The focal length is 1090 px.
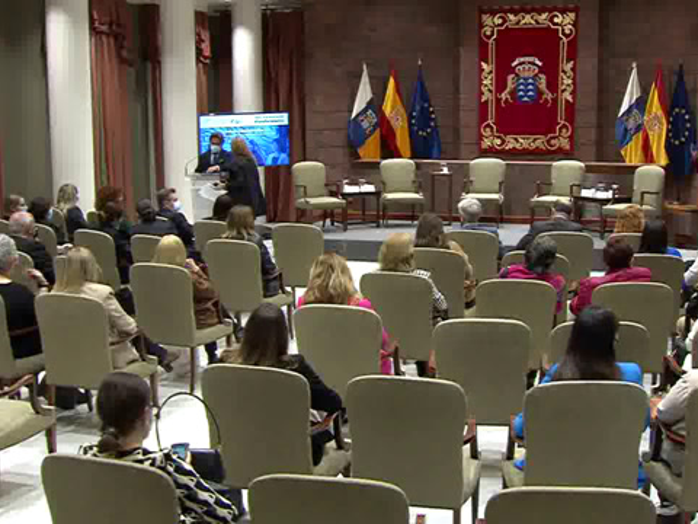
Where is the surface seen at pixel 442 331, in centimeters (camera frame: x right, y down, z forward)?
(41, 31, 480)

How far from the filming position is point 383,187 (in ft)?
45.4

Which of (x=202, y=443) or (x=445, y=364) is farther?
(x=202, y=443)

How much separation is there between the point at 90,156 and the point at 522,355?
26.8ft

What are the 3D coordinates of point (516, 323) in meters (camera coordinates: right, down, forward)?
(0.73, 0.27, 4.69)

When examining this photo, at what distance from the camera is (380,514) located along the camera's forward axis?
8.96 feet

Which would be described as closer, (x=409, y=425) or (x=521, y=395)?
(x=409, y=425)

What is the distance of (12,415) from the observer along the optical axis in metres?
4.99

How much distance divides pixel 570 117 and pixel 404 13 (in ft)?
8.80

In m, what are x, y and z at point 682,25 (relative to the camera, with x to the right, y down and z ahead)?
(4.17, -2.96, 13.56)

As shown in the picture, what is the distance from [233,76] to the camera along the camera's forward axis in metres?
15.0

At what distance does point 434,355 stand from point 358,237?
25.2 ft

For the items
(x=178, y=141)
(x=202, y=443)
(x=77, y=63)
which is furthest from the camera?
(x=178, y=141)

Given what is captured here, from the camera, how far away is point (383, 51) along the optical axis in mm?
14942

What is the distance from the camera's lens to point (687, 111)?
13.4 metres

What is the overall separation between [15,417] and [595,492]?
3163 mm

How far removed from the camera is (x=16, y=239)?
7624 mm

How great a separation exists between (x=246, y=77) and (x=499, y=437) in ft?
31.6

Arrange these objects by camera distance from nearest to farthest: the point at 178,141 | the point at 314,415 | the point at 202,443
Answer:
the point at 314,415
the point at 202,443
the point at 178,141

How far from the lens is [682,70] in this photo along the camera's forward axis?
13.5m

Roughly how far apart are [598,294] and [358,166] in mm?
9111

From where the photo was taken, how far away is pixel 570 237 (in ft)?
26.0

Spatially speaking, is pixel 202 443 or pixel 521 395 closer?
pixel 521 395
